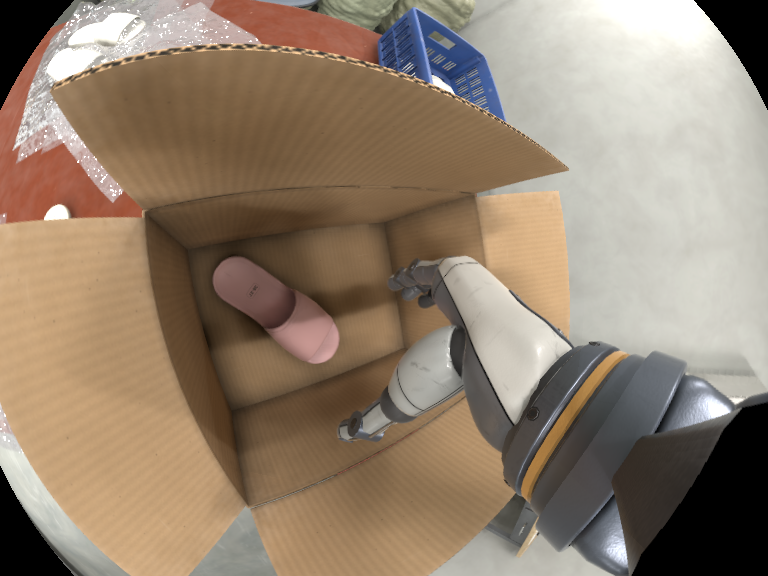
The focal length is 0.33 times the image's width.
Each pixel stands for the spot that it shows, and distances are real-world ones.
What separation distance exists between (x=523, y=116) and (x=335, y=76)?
2166 mm

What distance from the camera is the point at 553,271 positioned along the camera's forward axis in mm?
322

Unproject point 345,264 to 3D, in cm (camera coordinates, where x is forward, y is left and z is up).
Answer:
(46.3, 7.1, 4.3)

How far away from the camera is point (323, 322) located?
1.304 feet

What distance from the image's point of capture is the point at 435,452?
0.230m

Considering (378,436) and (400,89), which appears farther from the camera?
(378,436)

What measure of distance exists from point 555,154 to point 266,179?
1940 mm

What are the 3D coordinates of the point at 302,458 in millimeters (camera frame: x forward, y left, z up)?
(234, 92, -193)

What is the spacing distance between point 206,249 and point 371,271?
30.3 cm

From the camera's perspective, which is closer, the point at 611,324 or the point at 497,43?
the point at 611,324

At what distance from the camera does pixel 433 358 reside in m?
0.096

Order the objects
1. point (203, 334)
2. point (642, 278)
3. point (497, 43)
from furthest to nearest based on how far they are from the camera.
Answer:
point (497, 43) → point (642, 278) → point (203, 334)

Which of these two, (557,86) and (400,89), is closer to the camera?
(400,89)

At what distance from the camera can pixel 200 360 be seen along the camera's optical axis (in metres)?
0.240

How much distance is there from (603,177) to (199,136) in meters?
1.889

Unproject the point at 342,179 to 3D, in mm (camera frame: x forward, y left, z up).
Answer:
(190, 33, 87)

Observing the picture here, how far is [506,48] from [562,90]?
75.0 cm

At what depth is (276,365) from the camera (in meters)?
0.390

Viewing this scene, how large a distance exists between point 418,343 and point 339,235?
38.1cm

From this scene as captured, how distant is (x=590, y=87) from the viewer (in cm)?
94.0

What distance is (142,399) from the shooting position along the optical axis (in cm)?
10.2

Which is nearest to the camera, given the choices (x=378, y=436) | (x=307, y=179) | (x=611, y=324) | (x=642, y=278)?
(x=378, y=436)

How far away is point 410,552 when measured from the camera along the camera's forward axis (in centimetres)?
12.1
